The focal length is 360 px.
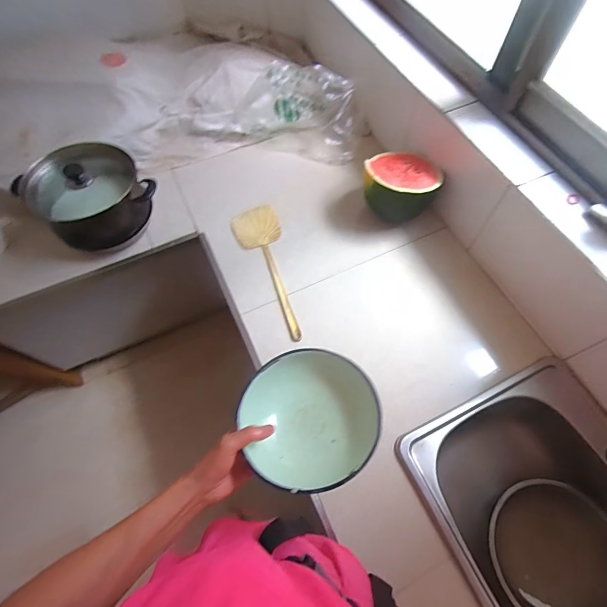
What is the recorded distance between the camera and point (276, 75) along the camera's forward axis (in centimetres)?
100.6

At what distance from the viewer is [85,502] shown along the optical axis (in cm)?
153.1

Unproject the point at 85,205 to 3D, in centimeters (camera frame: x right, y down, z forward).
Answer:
(-54.1, -24.5, 91.9)

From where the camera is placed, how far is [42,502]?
145.7 centimetres

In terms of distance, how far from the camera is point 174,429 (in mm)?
1776

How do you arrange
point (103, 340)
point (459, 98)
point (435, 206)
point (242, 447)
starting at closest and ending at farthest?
point (242, 447)
point (459, 98)
point (435, 206)
point (103, 340)

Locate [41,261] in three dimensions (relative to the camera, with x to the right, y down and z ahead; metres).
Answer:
(-0.789, -0.126, 1.116)

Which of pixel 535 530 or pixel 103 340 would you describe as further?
pixel 103 340

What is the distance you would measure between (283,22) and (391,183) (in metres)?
0.854

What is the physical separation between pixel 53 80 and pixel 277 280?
903 millimetres

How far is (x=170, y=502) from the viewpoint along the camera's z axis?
40.3 cm

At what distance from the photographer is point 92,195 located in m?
0.923

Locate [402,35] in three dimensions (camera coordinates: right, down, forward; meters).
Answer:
(0.259, -0.695, 0.917)

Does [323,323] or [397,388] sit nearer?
[397,388]

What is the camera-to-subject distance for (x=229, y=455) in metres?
0.427

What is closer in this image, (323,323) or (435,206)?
(323,323)

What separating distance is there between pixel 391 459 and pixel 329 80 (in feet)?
3.135

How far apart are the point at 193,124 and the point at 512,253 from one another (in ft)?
3.017

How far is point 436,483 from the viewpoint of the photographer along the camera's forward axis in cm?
65.0

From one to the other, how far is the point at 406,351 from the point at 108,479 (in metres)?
1.497

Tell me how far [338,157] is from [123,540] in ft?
3.128

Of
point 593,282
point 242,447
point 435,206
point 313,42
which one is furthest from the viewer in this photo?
point 313,42

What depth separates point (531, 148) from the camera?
0.727 meters
